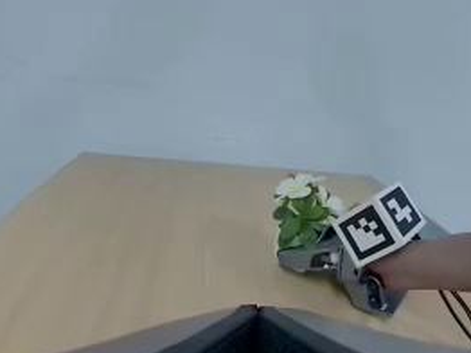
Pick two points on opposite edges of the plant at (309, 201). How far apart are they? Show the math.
Real span ~ 10.5 cm
Opposite edges: (309, 175), (309, 247)
Span in pixels = 247 - 175 = 72 px
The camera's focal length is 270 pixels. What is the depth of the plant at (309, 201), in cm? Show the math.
Depth = focal length * real span / span in pixels = 270 * 10.5 / 72 = 39.4 cm
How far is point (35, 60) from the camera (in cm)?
67.4
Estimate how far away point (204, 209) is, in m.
0.559
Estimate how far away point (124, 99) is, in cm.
77.9
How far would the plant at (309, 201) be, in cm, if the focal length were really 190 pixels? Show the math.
Depth = focal length * real span / span in pixels = 190 * 10.5 / 72 = 27.7 cm
